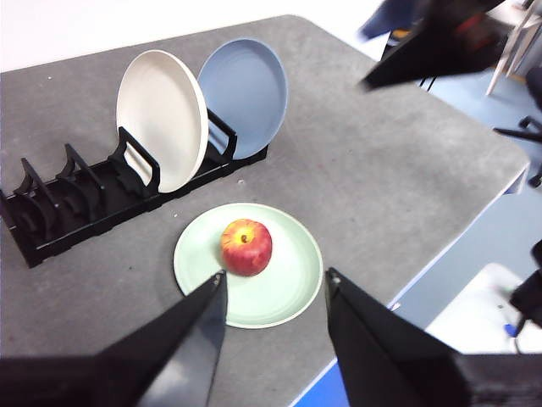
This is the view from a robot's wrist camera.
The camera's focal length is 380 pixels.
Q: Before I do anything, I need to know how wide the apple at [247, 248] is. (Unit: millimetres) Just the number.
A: 68
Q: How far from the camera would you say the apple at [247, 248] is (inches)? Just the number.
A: 19.1
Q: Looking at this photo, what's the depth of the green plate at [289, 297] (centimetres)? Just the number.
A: 51.3
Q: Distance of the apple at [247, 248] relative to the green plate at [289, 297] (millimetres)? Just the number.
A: 91
